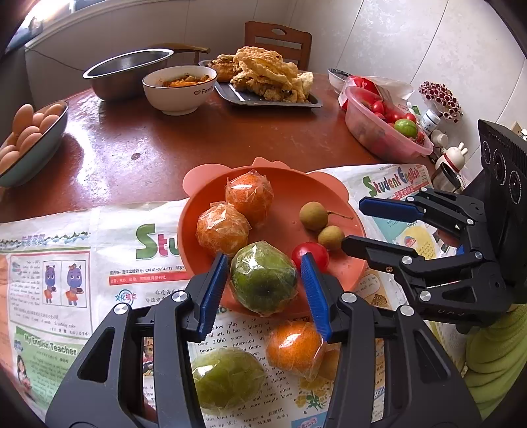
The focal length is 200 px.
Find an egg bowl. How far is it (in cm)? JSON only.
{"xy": [181, 100], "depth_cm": 22.5}
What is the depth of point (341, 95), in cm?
41.9
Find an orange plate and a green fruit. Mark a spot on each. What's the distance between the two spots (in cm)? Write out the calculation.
Orange plate: at (293, 188), depth ≈ 19.9 cm
Green fruit: at (262, 272), depth ≈ 10.6 cm
Difference across the image ≈ 6.4 cm
Depth difference = 19.9 - 10.6 = 9.3 cm
Distance = √(difference across the image² + depth difference²) = √(6.4² + 9.3²) = 11.3 cm
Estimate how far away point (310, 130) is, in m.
0.308
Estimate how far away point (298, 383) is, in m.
0.109
